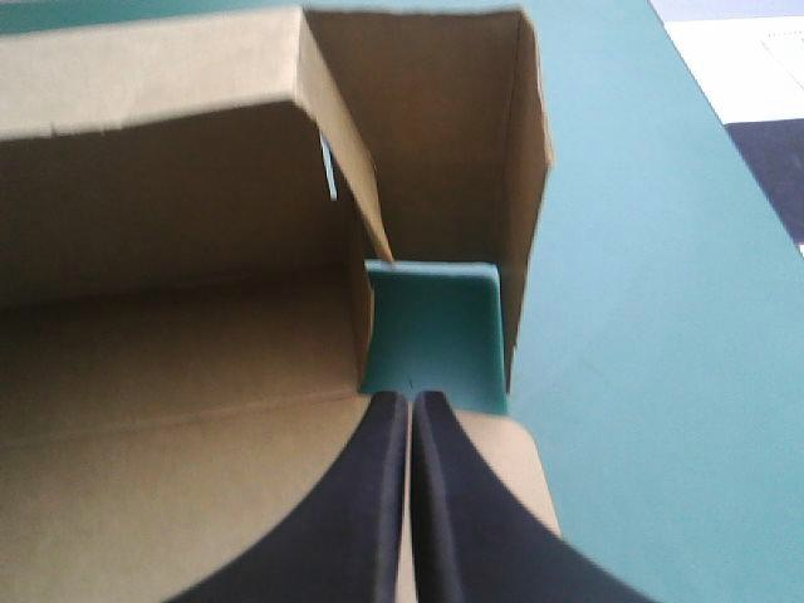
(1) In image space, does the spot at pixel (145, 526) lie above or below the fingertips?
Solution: Below.
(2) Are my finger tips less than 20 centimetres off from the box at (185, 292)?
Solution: No.
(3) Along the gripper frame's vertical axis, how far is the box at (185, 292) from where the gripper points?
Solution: 8.8 centimetres down.
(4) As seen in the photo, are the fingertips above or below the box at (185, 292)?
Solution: Below.
